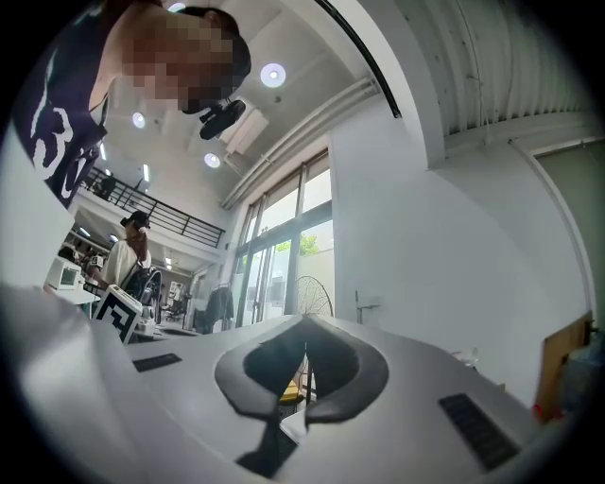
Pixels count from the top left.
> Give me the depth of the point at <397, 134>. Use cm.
Approx. 163.3 centimeters.
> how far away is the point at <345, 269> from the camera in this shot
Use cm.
Approx. 144.6 centimeters.
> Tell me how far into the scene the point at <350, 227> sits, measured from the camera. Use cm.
Approx. 161.4 centimeters.
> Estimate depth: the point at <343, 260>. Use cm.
Approx. 150.5 centimeters.
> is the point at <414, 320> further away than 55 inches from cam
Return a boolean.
False
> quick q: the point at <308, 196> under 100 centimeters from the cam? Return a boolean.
False
